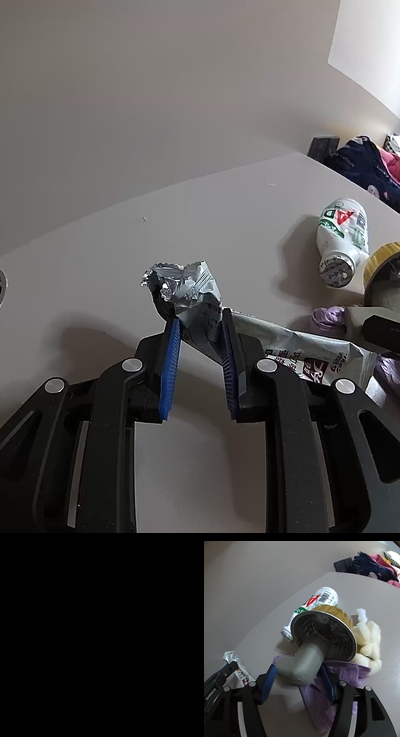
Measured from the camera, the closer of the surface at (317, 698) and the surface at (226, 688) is the surface at (226, 688).
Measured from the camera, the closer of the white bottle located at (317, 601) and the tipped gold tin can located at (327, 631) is the tipped gold tin can.
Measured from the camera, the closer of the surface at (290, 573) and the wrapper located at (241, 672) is the wrapper located at (241, 672).
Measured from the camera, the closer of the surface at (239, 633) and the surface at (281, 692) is the surface at (281, 692).
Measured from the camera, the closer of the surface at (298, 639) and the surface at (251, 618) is the surface at (298, 639).
